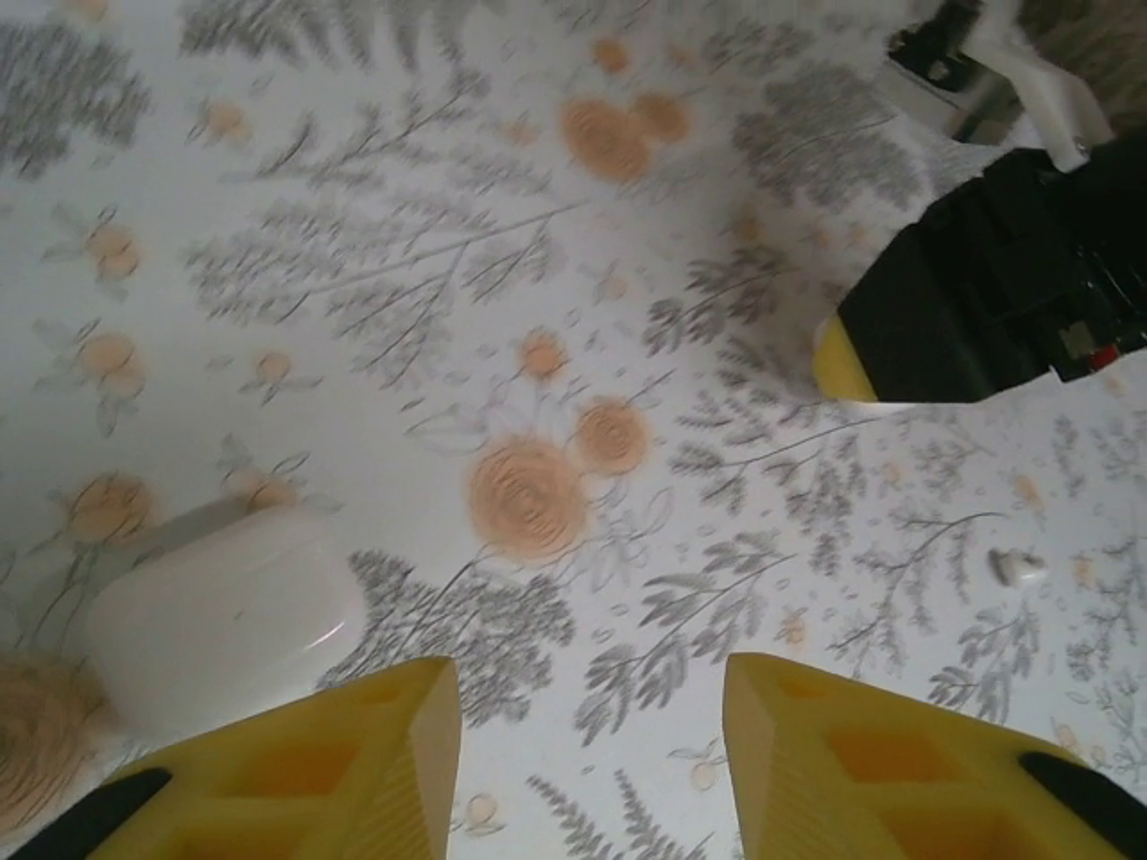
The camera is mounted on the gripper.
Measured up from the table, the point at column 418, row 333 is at 0.0 cm.
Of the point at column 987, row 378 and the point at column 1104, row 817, the point at column 1104, row 817 is higher.
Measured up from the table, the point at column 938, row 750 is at 15.6 cm.
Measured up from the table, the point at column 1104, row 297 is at 12.3 cm.
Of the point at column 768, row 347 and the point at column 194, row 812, the point at column 768, row 347 is lower.
